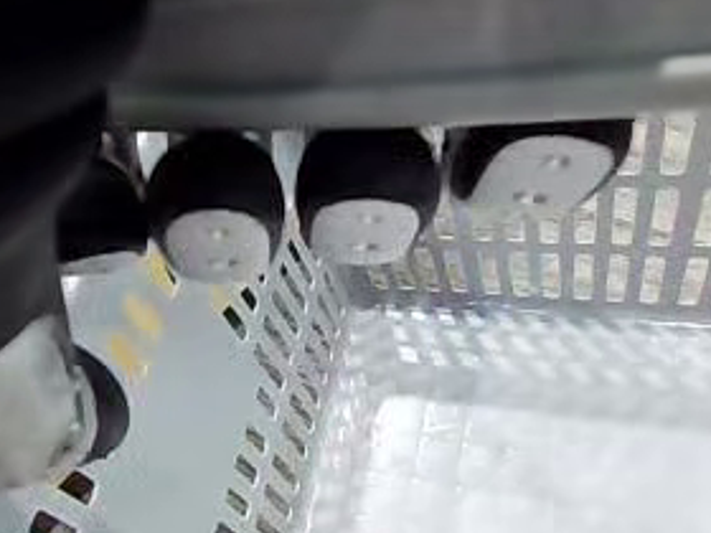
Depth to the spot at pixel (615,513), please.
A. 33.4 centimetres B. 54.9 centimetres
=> A. 33.4 centimetres
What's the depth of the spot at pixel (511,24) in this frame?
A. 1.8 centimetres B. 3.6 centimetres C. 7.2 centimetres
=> C. 7.2 centimetres
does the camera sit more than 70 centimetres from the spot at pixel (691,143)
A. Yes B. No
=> B. No
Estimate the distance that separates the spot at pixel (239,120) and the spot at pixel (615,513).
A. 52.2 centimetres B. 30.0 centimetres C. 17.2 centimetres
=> B. 30.0 centimetres
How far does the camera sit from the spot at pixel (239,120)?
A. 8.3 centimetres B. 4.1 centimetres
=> A. 8.3 centimetres
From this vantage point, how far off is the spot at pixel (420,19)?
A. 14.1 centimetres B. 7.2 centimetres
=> B. 7.2 centimetres
